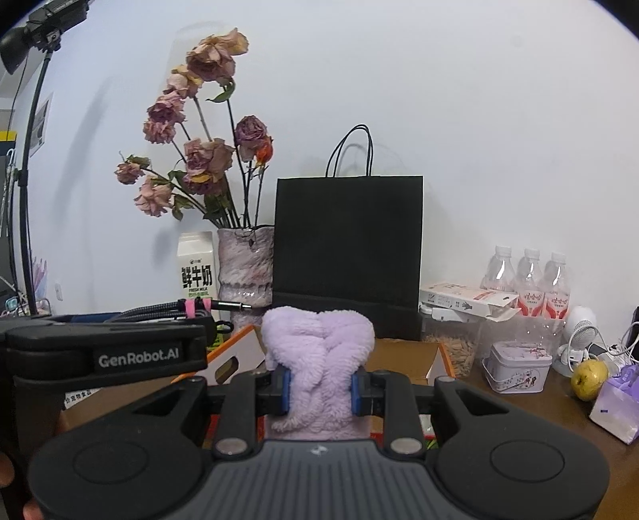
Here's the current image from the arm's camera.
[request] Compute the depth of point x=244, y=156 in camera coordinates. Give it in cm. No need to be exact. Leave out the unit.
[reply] 42
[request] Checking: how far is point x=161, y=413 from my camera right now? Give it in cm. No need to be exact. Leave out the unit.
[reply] 7
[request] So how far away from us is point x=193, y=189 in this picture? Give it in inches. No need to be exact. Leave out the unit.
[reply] 17
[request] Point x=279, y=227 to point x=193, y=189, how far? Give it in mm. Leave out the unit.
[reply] 163
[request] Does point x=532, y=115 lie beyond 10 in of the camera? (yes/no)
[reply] yes
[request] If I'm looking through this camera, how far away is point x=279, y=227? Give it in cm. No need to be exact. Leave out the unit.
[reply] 50
